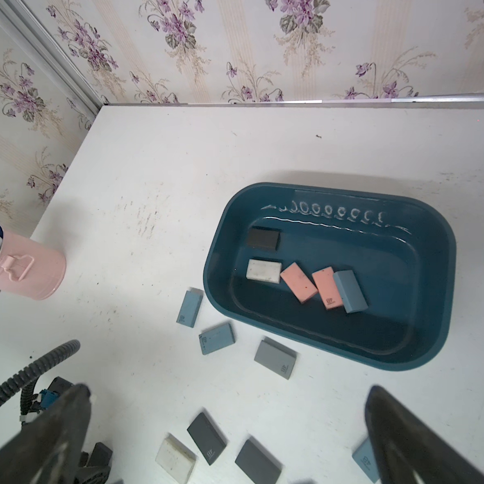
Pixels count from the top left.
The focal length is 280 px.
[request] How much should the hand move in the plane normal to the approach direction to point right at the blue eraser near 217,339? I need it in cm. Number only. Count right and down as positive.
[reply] -0.7, 17.5
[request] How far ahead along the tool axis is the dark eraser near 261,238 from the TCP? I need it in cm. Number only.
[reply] 28.7
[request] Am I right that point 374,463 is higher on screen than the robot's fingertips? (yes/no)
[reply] No
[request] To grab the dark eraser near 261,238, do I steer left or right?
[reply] right
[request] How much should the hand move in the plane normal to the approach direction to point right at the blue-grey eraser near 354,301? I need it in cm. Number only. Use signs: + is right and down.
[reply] 14.7, 10.4
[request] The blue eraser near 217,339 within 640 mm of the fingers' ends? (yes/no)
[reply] Yes
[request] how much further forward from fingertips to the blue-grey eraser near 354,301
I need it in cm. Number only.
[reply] 19.0
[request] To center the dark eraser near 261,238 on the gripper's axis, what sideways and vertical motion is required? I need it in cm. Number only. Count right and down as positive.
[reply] 5.3, 7.7
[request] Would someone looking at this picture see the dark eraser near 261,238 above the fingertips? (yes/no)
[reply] Yes
